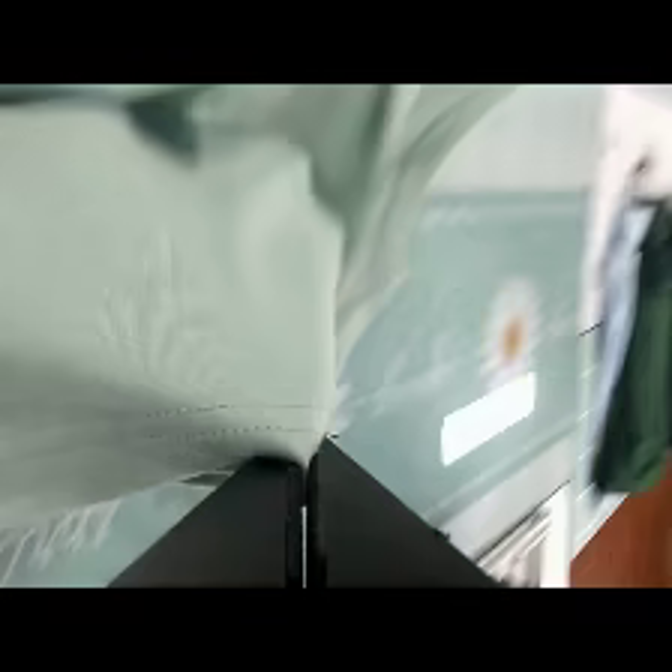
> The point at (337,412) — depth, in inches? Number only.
18.6
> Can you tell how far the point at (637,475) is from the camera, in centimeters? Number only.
94.5
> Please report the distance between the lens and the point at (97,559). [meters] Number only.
0.342
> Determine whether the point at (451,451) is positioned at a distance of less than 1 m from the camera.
Yes.
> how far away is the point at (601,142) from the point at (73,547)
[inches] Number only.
28.2
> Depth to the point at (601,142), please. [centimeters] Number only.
80.4
